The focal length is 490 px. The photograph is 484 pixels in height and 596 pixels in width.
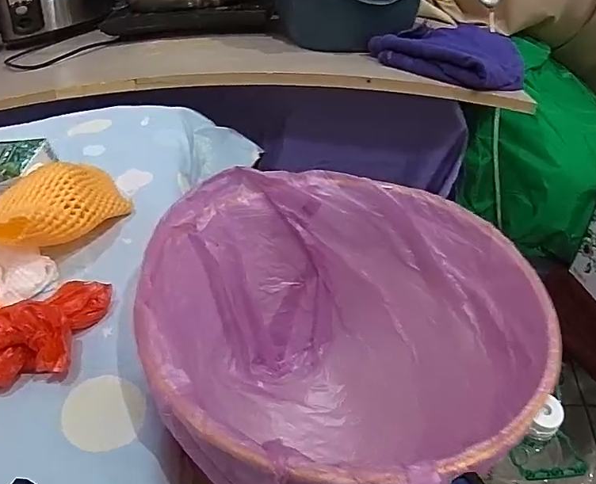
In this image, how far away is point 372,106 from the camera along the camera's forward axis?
2.258ft

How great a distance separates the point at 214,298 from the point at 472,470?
0.209 metres

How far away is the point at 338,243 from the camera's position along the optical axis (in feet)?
1.275

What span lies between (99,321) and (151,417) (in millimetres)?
84

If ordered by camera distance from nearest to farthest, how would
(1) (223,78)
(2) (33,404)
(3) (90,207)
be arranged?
(2) (33,404) → (3) (90,207) → (1) (223,78)

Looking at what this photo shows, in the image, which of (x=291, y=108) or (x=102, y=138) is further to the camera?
(x=291, y=108)

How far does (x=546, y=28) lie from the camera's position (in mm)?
859

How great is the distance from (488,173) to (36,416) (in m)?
0.696

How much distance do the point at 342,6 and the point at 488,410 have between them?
1.706 feet

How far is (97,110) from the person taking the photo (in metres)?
0.575

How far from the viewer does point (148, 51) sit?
2.234 ft

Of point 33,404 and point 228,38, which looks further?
point 228,38

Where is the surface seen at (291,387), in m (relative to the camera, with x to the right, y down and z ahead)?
(-0.005, 0.132, 0.433)

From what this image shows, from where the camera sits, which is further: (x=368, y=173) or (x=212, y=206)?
(x=368, y=173)

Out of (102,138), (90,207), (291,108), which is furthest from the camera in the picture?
(291,108)

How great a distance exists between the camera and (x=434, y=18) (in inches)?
36.08

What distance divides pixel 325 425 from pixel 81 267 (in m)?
0.244

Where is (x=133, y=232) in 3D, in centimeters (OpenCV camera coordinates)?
(-12.7, -1.0, 36.9)

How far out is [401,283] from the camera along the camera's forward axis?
1.264ft

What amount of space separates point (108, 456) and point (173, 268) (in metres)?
0.124

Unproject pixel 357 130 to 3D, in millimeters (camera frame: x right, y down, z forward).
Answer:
(89, -166, 710)

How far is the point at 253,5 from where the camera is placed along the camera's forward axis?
2.413 ft

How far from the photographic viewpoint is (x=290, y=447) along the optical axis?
1.275 feet
